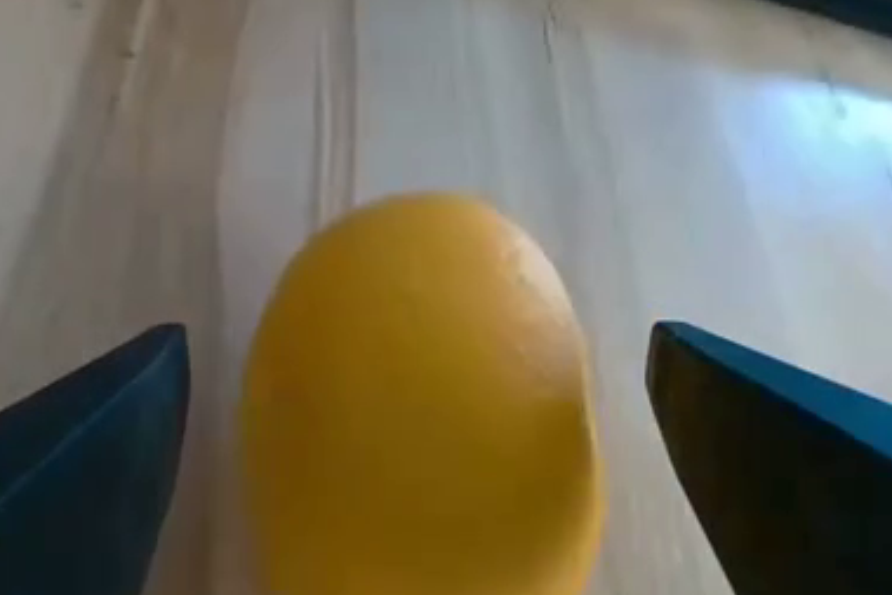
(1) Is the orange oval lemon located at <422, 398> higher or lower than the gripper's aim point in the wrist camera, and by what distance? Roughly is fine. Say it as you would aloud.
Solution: One millimetre down.
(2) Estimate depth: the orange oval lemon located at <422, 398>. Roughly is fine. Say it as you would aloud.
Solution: One hundred one millimetres.
